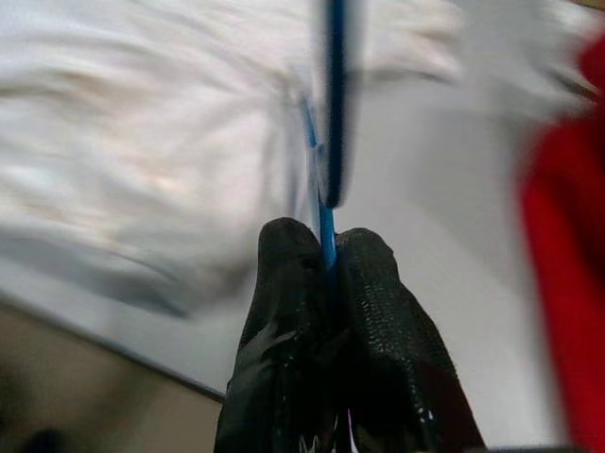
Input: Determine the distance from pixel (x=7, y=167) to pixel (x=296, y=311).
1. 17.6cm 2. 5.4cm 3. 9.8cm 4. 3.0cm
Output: 1.
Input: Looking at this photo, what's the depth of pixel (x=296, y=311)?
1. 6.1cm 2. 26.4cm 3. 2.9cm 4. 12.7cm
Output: 1.
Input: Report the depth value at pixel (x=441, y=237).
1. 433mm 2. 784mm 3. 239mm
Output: 3.
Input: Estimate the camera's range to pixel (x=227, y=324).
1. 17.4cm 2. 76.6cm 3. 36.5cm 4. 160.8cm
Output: 1.
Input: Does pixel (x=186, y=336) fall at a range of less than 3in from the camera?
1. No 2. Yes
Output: 1.
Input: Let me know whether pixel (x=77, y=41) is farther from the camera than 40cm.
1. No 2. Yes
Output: 1.
